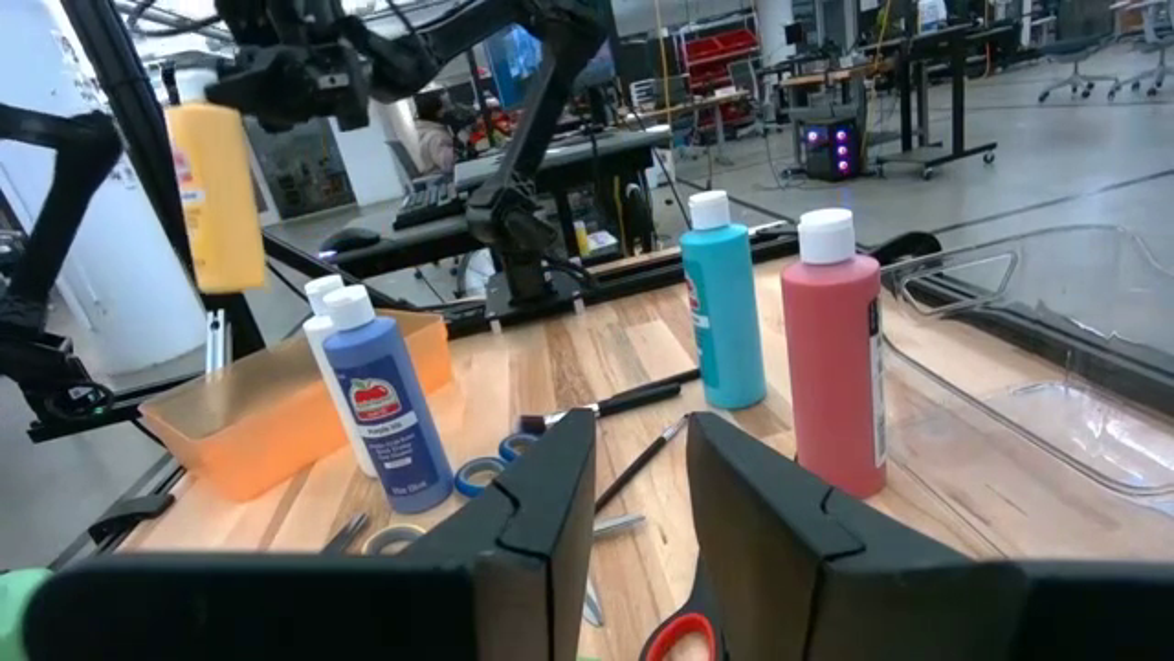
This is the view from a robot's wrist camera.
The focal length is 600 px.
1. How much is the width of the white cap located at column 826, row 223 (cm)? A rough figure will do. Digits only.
3
